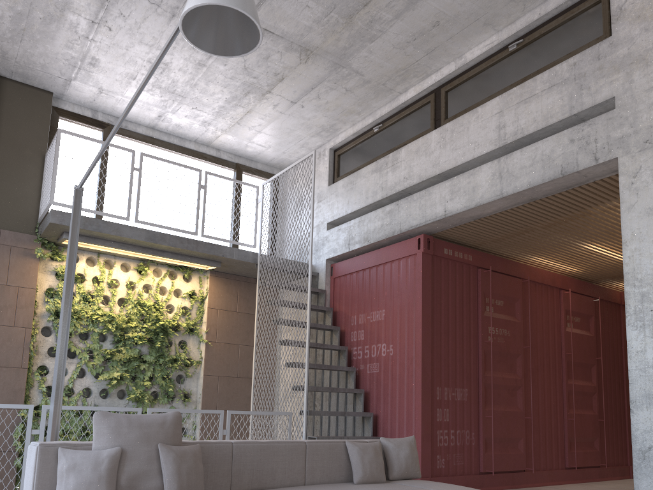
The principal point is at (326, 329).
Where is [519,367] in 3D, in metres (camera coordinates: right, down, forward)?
(2.63, 0.53, 7.64)

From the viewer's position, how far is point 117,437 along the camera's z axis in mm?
3337

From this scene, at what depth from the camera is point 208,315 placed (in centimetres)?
835

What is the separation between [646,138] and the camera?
460 cm

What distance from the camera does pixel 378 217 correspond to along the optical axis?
7363mm

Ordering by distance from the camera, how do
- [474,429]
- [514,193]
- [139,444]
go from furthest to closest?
[474,429] → [514,193] → [139,444]

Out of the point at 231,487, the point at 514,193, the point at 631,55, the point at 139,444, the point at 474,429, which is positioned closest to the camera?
the point at 139,444

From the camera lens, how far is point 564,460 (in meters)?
8.07

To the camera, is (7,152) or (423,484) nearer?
(423,484)

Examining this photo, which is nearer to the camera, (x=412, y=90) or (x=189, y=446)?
(x=189, y=446)

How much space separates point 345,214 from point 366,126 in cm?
125

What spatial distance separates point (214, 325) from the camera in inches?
331

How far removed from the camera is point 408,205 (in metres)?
6.91

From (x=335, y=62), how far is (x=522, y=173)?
2.67 metres

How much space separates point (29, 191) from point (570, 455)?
8221 millimetres

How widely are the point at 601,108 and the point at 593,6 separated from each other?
105 cm

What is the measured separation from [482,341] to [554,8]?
3.74 meters

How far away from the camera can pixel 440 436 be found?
6.67m

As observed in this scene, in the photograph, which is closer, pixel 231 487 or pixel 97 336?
pixel 231 487

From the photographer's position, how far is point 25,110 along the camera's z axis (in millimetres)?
7239

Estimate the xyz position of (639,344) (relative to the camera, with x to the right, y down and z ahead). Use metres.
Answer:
(2.50, 0.12, 4.46)

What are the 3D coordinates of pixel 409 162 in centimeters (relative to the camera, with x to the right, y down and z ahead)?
(103, -208, 699)

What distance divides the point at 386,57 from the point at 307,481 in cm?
495
